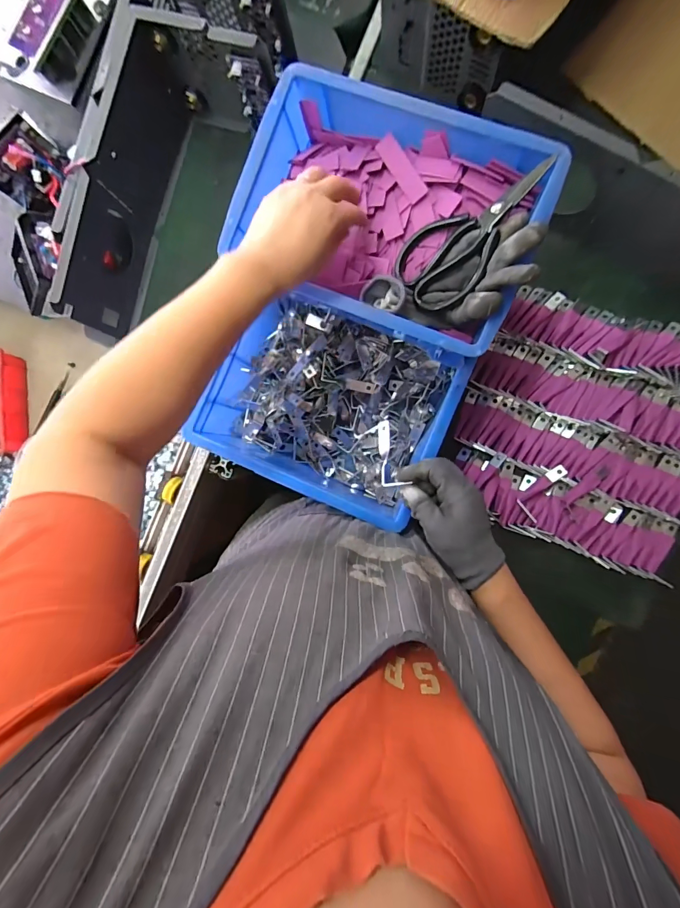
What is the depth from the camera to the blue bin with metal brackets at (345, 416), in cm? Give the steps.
Opposite edges: (224, 362), (438, 453)
Physical size across the view ≈ 31.9 cm
Apparent size = sqrt((438 - 224)^2 + (453 - 362)^2) = 233 px
Focal length ≈ 380 px
Depth = focal length * physical size / apparent size = 380 * 31.9 / 233 = 52.0 cm
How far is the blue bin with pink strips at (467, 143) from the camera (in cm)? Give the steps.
Opposite edges: (264, 112), (551, 216)
Physical size across the view ≈ 30.8 cm
Apparent size = sqrt((551 - 264)^2 + (216 - 112)^2) = 305 px
Depth = focal length * physical size / apparent size = 380 * 30.8 / 305 = 38.4 cm
